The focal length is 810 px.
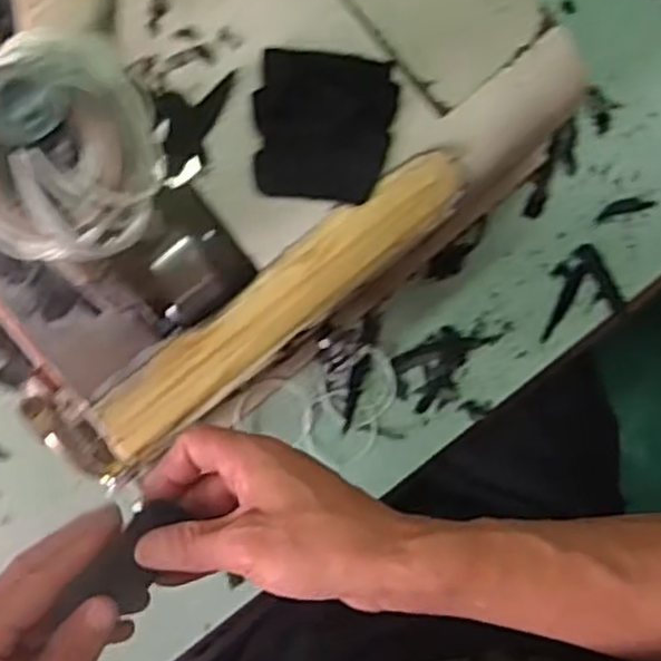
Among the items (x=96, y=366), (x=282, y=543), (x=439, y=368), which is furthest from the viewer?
(x=439, y=368)

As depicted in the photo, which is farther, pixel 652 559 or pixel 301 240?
pixel 301 240

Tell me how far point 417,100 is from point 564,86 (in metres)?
0.092

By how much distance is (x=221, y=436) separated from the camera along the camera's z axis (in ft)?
1.281

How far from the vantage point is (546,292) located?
0.607 m

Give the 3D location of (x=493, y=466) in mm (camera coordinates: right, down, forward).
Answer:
(123, 104, 617)

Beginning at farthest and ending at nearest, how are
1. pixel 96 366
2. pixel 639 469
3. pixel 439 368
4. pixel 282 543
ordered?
pixel 639 469 > pixel 439 368 > pixel 96 366 > pixel 282 543

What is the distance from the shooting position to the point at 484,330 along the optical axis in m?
0.598

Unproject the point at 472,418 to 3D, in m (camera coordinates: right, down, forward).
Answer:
(0.103, 0.065, 0.593)

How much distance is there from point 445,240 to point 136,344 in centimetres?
25.4

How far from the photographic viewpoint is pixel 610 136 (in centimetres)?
62.4

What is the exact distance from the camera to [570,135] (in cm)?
61.7

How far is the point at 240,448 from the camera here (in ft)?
1.256

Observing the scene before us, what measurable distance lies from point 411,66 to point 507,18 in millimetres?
63

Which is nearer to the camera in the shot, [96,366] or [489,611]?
[489,611]

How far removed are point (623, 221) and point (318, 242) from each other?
29.2cm

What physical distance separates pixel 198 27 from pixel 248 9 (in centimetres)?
2.8

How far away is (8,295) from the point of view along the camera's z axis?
418 mm

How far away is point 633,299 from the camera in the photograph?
61.3cm

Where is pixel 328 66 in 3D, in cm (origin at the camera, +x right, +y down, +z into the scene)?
(-0.2, -14.3, 44.3)

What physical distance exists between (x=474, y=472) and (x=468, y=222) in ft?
0.618

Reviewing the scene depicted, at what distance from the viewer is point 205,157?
1.419ft

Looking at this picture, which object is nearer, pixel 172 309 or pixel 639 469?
pixel 172 309
